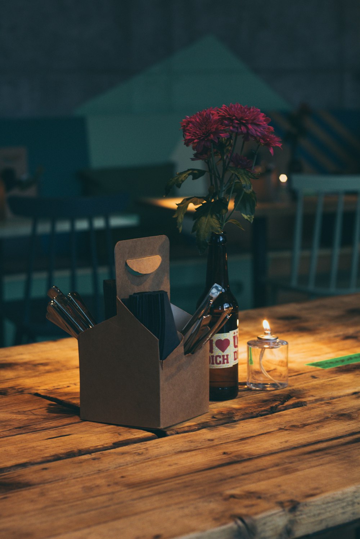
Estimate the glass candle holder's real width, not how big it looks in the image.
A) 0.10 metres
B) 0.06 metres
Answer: B
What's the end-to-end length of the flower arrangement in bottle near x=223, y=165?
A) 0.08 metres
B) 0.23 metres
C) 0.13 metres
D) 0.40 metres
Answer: B
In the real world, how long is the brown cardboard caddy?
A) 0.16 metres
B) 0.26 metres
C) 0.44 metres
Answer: B
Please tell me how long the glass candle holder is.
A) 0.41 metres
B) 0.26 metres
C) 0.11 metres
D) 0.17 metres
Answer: C
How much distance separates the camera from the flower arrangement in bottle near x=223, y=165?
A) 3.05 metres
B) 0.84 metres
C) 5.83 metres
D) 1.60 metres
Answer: D
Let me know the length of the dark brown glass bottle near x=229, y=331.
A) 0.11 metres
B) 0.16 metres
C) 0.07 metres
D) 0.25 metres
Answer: D
